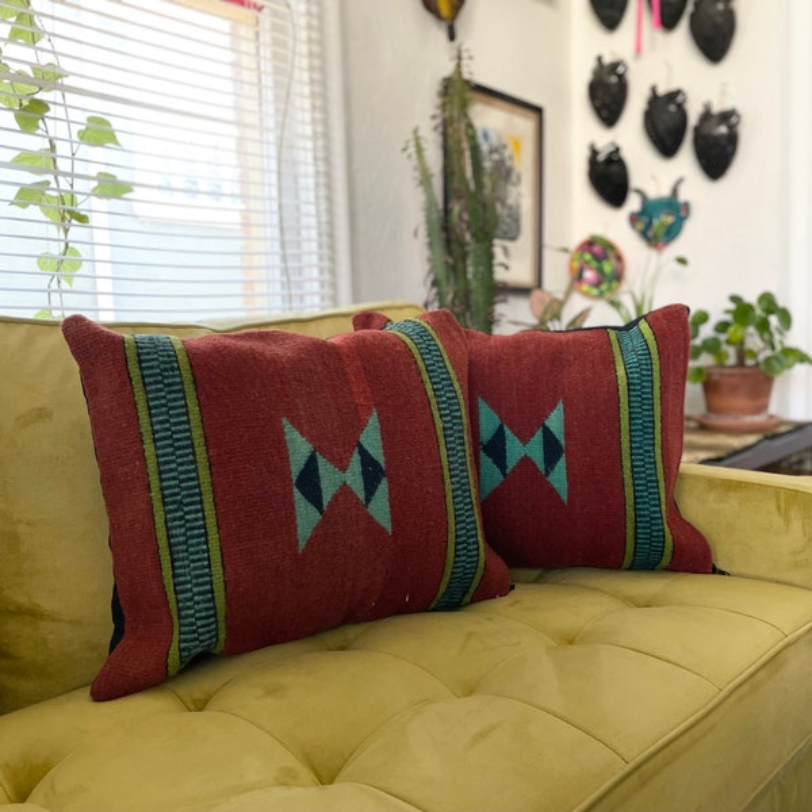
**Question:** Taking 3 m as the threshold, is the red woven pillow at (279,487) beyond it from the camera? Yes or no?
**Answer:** no

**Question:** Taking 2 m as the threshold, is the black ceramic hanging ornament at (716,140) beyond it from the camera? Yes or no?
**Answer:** yes

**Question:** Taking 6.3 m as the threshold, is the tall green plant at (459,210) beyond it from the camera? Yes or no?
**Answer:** no

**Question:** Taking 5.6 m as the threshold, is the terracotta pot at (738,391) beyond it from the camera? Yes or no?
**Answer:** no

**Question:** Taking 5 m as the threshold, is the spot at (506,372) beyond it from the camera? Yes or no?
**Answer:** no

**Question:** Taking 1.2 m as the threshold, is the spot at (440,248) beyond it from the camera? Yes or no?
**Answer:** yes

